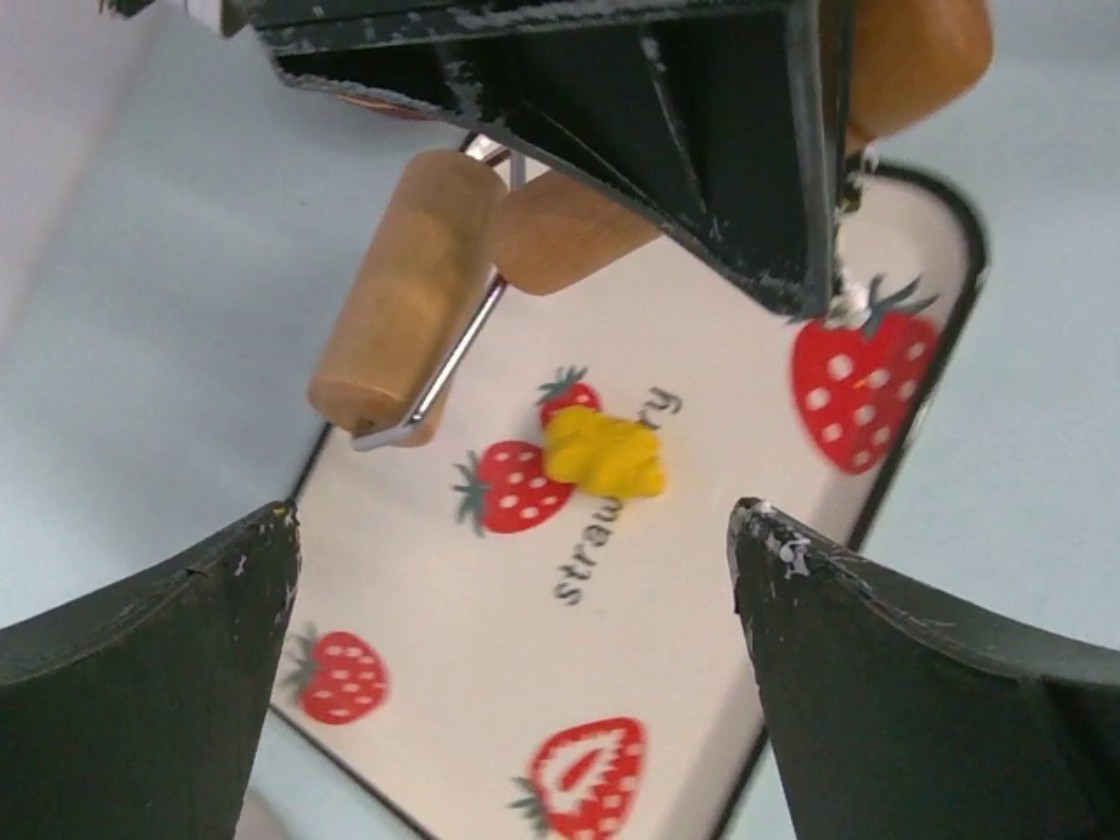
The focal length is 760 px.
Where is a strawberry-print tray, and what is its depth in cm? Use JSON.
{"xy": [517, 669], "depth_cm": 35.0}
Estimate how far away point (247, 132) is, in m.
0.521
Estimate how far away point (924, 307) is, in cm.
30.8
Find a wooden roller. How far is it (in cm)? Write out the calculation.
Position in the image: (424, 266)
Edge pixels: (351, 433), (475, 160)
Size in the image = sqrt((475 - 351)^2 + (433 - 160)^2) = 300 px
Actual size ≈ 9.1 cm
Distance = focal length * actual size / size in the image = 760 * 9.1 / 300 = 23.1 cm
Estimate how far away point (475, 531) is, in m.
0.375
